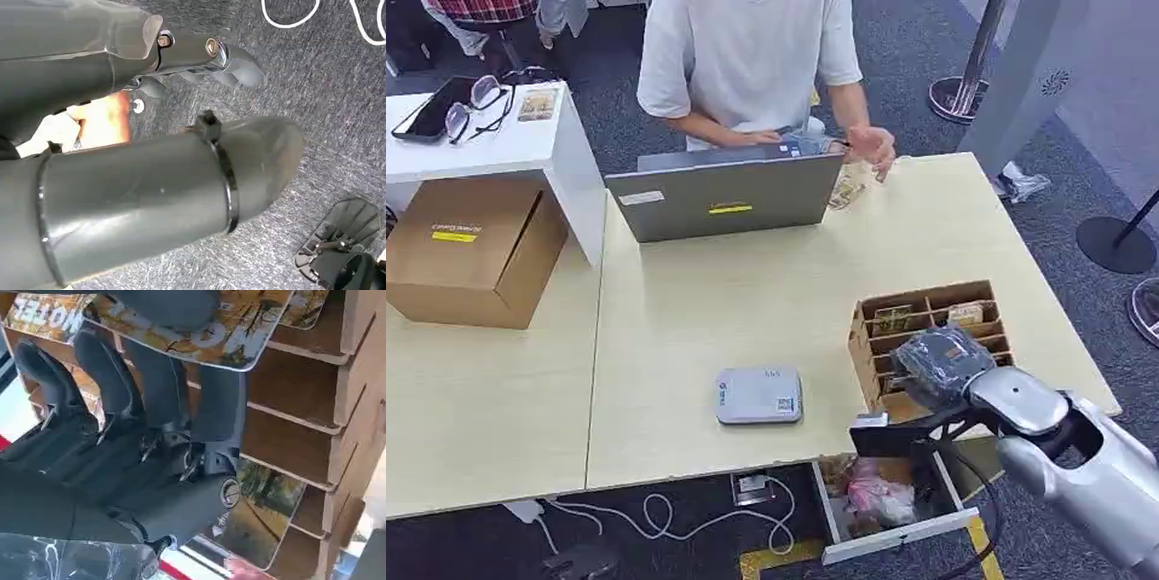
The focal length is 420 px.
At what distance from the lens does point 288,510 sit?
19.1 centimetres

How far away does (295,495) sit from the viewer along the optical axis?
191 millimetres

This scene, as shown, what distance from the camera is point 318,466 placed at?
0.562 feet

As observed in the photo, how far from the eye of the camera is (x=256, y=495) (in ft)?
0.652

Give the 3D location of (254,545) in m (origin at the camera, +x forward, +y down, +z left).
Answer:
(0.195, 0.050, -0.028)

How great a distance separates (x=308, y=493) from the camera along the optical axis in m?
0.193

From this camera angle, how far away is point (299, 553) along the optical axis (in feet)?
0.669

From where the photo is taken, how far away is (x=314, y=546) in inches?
8.00

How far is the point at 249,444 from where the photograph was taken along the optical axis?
0.616 feet

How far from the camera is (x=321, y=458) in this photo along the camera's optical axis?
173mm
